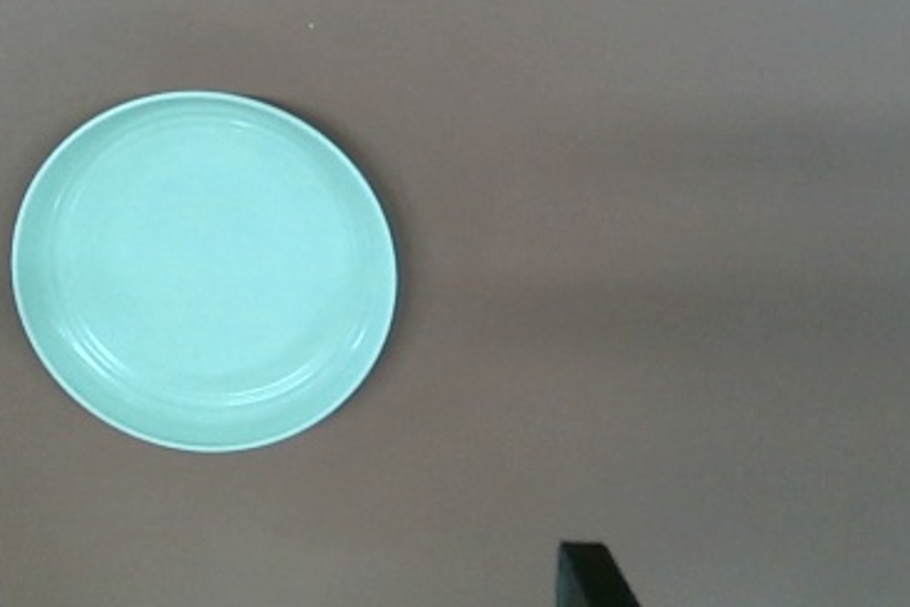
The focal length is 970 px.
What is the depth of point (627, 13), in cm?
47.6
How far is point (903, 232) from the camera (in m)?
0.505
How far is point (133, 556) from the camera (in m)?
0.578
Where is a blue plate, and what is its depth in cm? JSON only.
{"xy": [205, 257], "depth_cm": 51.4}
